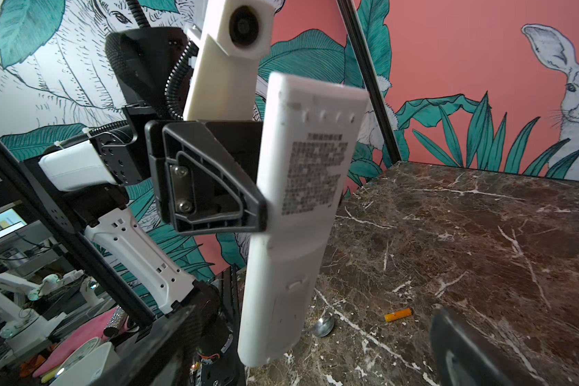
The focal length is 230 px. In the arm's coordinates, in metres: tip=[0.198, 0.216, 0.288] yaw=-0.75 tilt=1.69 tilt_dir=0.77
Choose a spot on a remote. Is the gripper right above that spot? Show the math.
Remote: pixel (299, 214)
Spot straight below the gripper: below the image
Offset right in the image ≈ 0.006 m
Offset up in the image ≈ 0.033 m
Image right, in the arm's axes = (cos(yaw), sin(yaw)) = (cos(-0.75), sin(-0.75)) = (0.732, -0.682)
Image up, in the arm's axes = (-sin(yaw), cos(yaw)) = (0.682, 0.732)
Move = offset right · image right + offset up · image up = 0.006 · (0.732, -0.682) + 0.033 · (0.682, 0.732) = (0.027, 0.020) m
Goal = tip + move = (0.198, 0.216) + (0.027, 0.020) = (0.225, 0.236) m
Length of the move = √(0.027² + 0.020²) = 0.034 m
Lined up (within 0.02 m)? 0.034 ≥ 0.02, so no
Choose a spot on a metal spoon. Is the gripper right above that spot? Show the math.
Metal spoon: pixel (323, 325)
Spot straight below the gripper: below the image
Offset right in the image ≈ -0.087 m
Offset up in the image ≈ 0.243 m
Image right, in the arm's axes = (cos(yaw), sin(yaw)) = (cos(-0.75), sin(-0.75)) = (0.732, -0.682)
Image up, in the arm's axes = (-sin(yaw), cos(yaw)) = (0.682, 0.732)
Move = offset right · image right + offset up · image up = -0.087 · (0.732, -0.682) + 0.243 · (0.682, 0.732) = (0.102, 0.237) m
Goal = tip + move = (0.198, 0.216) + (0.102, 0.237) = (0.300, 0.453) m
Length of the move = √(0.102² + 0.237²) = 0.258 m
Lined up (within 0.02 m)? 0.258 ≥ 0.02, so no
